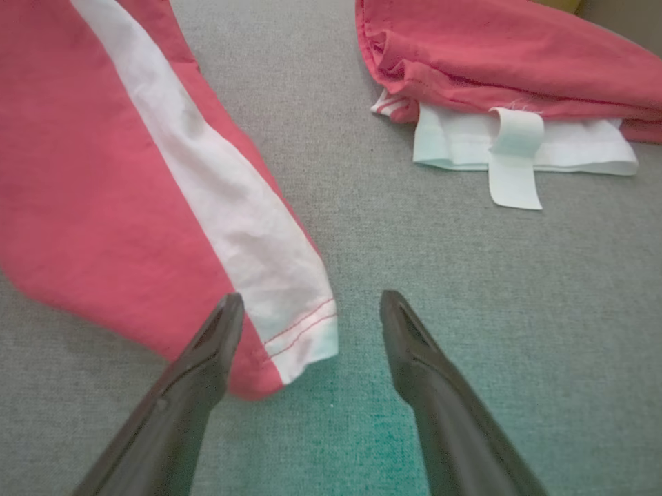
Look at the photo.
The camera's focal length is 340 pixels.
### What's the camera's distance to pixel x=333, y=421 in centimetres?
11.5 centimetres, roughly.

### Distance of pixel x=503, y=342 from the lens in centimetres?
Estimated at 13.6 centimetres.

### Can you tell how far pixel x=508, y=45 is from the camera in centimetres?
It's roughly 22.1 centimetres from the lens.

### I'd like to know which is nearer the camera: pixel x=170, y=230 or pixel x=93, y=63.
Pixel x=170, y=230, it seems.

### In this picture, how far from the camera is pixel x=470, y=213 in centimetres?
That's 16.9 centimetres.

